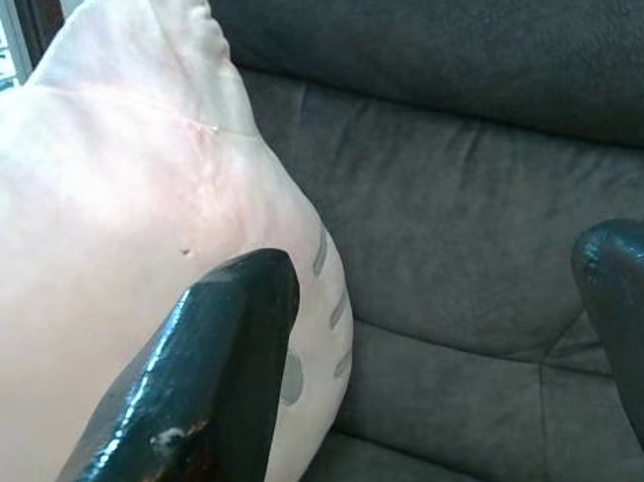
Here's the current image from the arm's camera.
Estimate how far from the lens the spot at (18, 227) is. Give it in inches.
10.0 in

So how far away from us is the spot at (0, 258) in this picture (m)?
0.244 m

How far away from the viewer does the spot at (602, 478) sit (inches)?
18.0 in

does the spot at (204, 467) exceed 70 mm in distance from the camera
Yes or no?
no

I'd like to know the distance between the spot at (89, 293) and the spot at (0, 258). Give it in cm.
3.8 cm

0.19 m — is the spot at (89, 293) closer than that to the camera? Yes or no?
no

